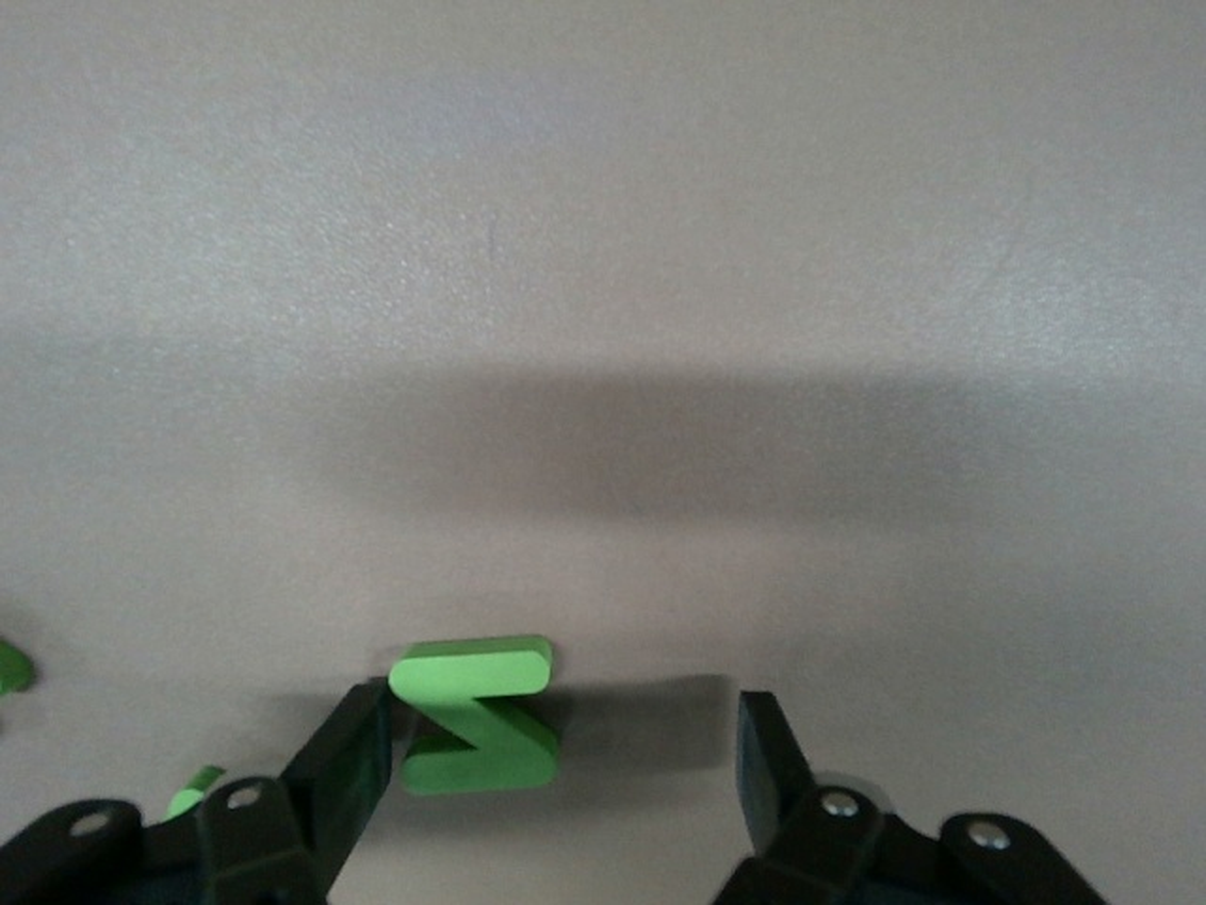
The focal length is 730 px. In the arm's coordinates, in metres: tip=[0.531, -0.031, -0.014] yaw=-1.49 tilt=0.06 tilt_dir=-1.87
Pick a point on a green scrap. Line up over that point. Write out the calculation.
Green scrap: pixel (10, 664)
Going straight down, the gripper lands at: (563, 736)
Gap right in the image ≈ -0.109 m
Gap up in the image ≈ 0.026 m
Image right, in the arm's axes = (cos(yaw), sin(yaw)) = (cos(-1.49), sin(-1.49)) = (0.081, -0.997)
Image up, in the arm's axes = (-sin(yaw), cos(yaw)) = (0.997, 0.081)
Move = gap right · image right + gap up · image up = -0.109 · (0.081, -0.997) + 0.026 · (0.997, 0.081) = (0.017, 0.111) m
Target = tip + move = (0.531, -0.031) + (0.017, 0.111) = (0.548, 0.080) m
Length of the move = √(0.017² + 0.111²) = 0.112 m
Lined up before moving (within 0.02 m)? 0.112 ≥ 0.02, so no
